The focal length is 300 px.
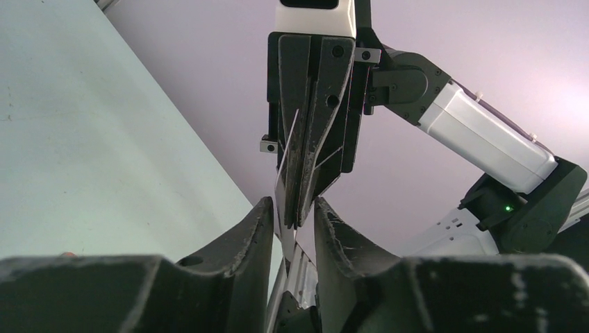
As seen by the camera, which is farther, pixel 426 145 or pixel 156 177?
pixel 426 145

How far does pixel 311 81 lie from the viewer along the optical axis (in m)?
0.196

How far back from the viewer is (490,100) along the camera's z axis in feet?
2.089

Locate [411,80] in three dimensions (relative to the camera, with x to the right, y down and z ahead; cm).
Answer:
(10.6, -8.0, 27.3)

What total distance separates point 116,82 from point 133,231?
300 mm

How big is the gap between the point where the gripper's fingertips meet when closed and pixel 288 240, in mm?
37

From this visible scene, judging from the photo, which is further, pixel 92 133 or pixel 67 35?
pixel 67 35

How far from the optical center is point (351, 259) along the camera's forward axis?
0.236 feet

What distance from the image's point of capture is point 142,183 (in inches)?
16.42

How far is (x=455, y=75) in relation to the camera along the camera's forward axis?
632 millimetres

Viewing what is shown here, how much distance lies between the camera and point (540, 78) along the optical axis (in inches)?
24.15

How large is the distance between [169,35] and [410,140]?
613mm

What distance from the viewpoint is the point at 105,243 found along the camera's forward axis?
0.313 meters

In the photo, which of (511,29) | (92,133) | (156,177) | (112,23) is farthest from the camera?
(112,23)

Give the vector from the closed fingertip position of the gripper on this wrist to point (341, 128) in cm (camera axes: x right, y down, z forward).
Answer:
(3.5, -4.6, 6.9)

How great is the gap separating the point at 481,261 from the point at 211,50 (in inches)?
29.61

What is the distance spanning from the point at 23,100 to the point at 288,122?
0.338 meters

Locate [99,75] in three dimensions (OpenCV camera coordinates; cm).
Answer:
(-32.3, -15.1, 48.6)

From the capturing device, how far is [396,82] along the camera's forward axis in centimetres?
27.3

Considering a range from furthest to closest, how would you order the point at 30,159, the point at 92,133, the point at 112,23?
the point at 112,23 → the point at 92,133 → the point at 30,159

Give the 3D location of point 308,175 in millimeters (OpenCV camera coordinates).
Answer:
(7, 4, 175)

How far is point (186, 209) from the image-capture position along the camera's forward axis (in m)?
0.468

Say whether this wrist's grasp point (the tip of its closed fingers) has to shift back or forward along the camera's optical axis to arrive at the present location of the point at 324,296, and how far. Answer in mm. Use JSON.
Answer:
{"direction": "back", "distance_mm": 56}

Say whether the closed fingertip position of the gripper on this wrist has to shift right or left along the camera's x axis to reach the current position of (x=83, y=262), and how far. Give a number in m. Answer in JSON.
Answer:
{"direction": "left", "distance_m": 0.022}

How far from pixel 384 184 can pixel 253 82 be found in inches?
15.57

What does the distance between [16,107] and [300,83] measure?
0.331m
